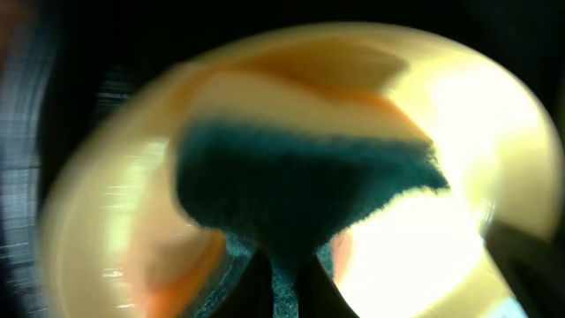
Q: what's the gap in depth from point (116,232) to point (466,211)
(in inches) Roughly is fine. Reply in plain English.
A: About 1 inch.
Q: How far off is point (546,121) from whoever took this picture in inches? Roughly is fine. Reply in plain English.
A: Its depth is about 4 inches.
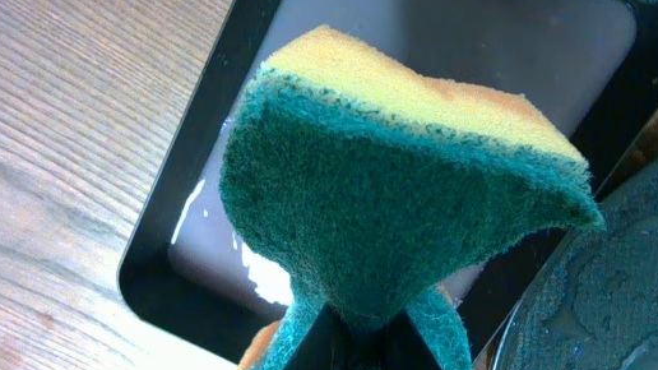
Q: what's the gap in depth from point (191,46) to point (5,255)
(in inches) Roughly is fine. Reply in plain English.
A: About 2 inches.
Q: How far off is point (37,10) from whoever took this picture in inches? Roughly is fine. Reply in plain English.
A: Its depth is about 9 inches.
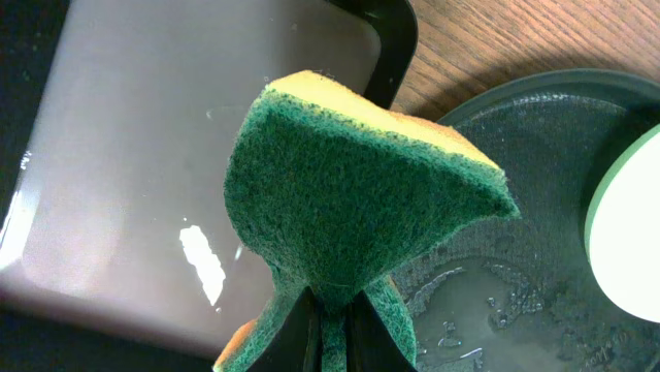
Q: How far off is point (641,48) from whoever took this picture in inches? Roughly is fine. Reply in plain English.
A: Its depth is about 10 inches.
